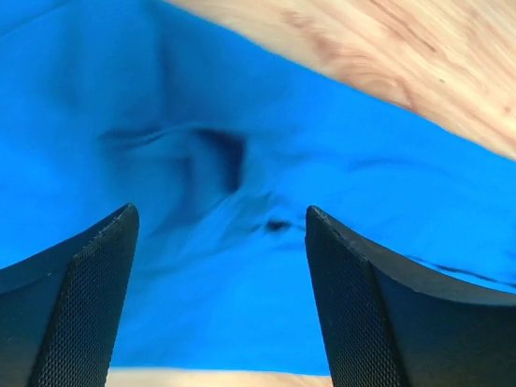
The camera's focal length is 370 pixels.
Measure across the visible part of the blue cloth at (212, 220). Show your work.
Physical size ~ 21.5 cm
Endpoints: (206, 368), (220, 28)
Apparent size = sqrt((220 - 206)**2 + (368 - 28)**2) = 340 px
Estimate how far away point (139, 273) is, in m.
0.212
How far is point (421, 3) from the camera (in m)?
0.243
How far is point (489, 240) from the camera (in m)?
0.324
